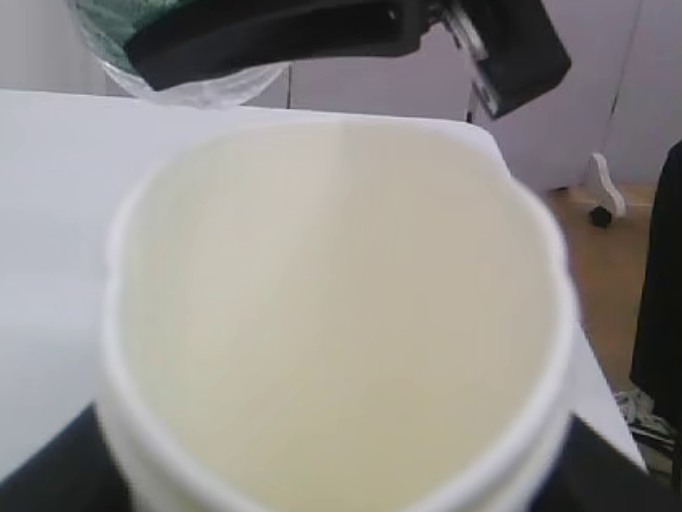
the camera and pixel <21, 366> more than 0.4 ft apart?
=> Yes.
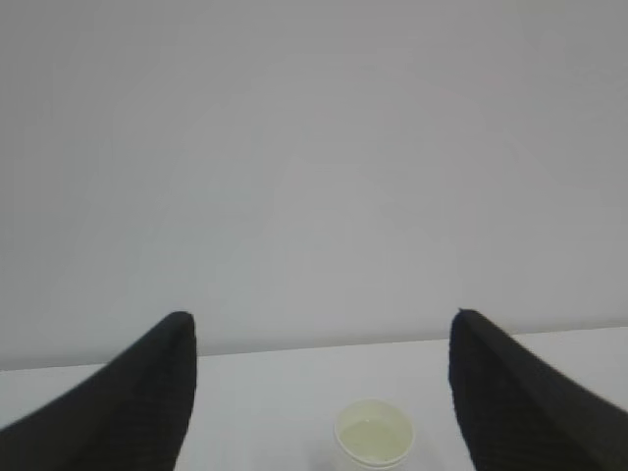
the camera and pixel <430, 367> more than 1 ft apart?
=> Yes.
